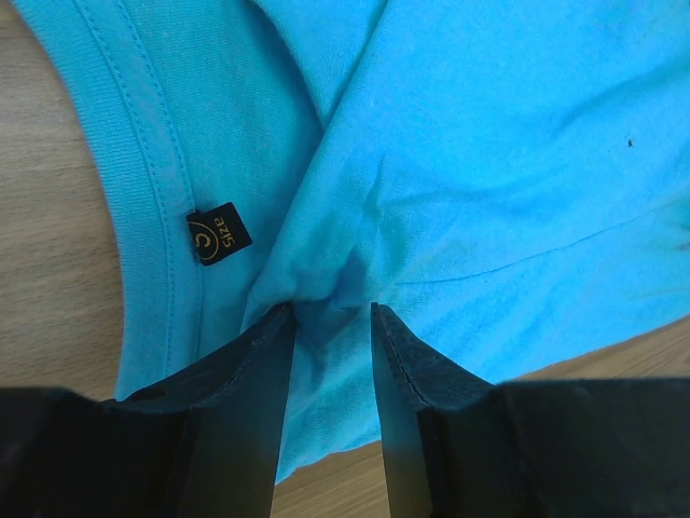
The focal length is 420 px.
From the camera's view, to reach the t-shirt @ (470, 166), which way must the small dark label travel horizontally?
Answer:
right
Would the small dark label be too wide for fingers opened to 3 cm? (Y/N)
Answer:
N
